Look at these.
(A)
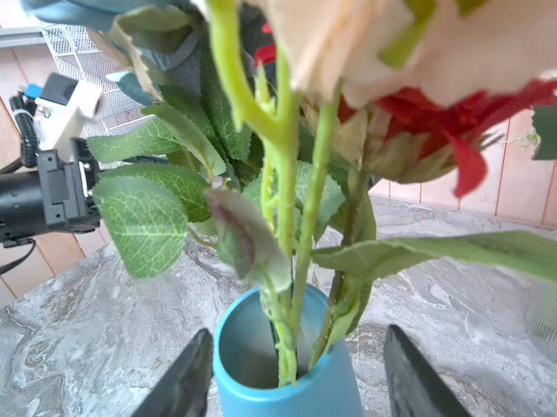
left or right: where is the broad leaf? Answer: Left.
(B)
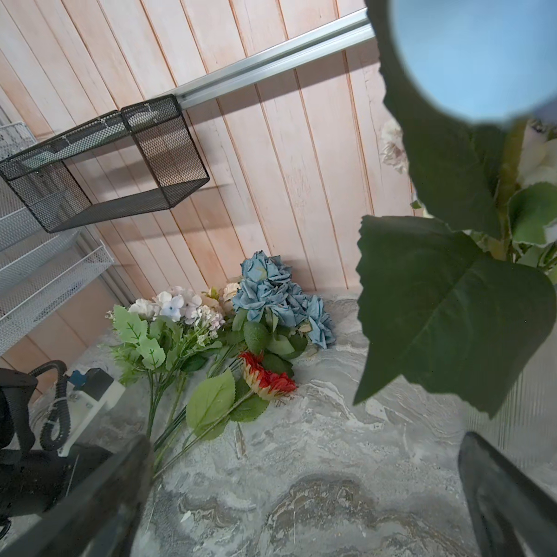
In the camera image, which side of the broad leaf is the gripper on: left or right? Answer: Left.
